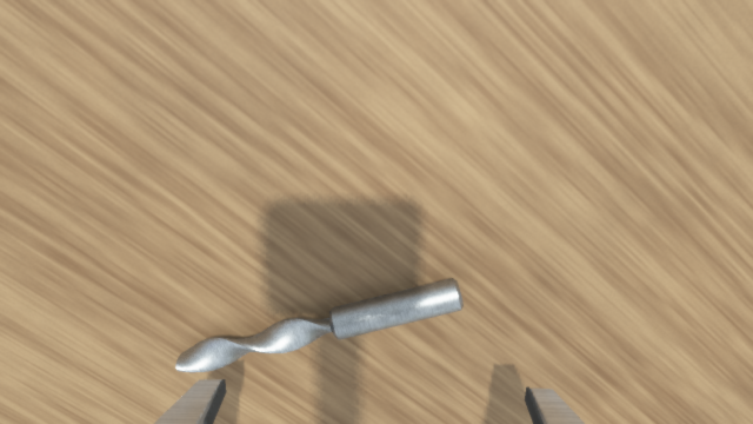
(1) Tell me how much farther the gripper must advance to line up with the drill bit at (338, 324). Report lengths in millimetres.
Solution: 19 millimetres
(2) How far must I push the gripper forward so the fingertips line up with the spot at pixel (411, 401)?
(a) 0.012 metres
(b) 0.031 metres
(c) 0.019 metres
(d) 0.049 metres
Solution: b
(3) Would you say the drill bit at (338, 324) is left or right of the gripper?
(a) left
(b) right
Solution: a
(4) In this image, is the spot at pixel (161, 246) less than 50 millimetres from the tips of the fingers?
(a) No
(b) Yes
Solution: a
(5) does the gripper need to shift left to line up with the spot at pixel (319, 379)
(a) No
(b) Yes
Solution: b
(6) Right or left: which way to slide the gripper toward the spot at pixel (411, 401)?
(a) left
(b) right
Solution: b
